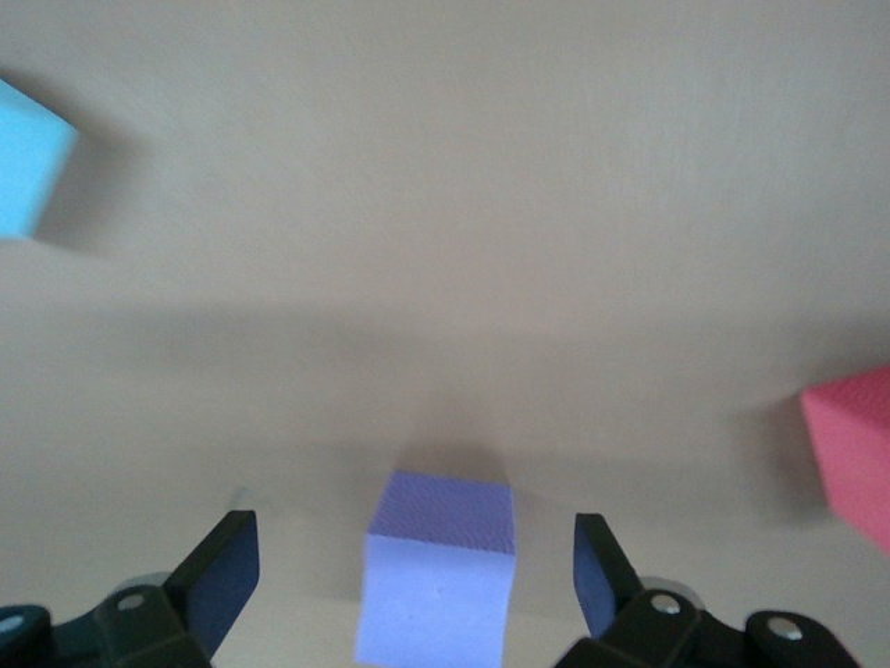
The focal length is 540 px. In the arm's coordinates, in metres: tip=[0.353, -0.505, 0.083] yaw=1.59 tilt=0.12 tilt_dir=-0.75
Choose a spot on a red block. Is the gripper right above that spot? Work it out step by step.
Red block: pixel (853, 446)
Going straight down, the gripper lands at: (444, 436)
Error right in the picture: about 0.165 m
Error up in the picture: about 0.008 m
Picture right, in the arm's axes = (cos(yaw), sin(yaw)) = (cos(1.59), sin(1.59)) = (-0.019, 1.000)
Picture up, in the arm's axes = (-sin(yaw), cos(yaw)) = (-1.000, -0.019)
Move = error right * picture right + error up * picture up = 0.165 * (-0.019, 1.000) + 0.008 * (-1.000, -0.019) = (-0.011, 0.165) m
Target = tip + move = (0.353, -0.505) + (-0.011, 0.165) = (0.342, -0.340) m
Distance to move = sqrt((-0.011)^2 + 0.165^2) = 0.165 m
Lined up (within 0.02 m)? 0.165 >= 0.02, so no
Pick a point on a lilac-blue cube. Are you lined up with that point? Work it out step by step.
Lilac-blue cube: pixel (438, 565)
Going straight down, the gripper lands at: (444, 436)
Error right in the picture: about 0.002 m
Error up in the picture: about -0.029 m
Picture right, in the arm's axes = (cos(yaw), sin(yaw)) = (cos(1.59), sin(1.59)) = (-0.019, 1.000)
Picture up, in the arm's axes = (-sin(yaw), cos(yaw)) = (-1.000, -0.019)
Move = error right * picture right + error up * picture up = 0.002 * (-0.019, 1.000) + (-0.029) * (-1.000, -0.019) = (0.029, 0.003) m
Target = tip + move = (0.353, -0.505) + (0.029, 0.003) = (0.382, -0.502) m
Distance to move = sqrt(0.029^2 + 0.003^2) = 0.029 m
Lined up (within 0.02 m)? 0.029 >= 0.02, so no
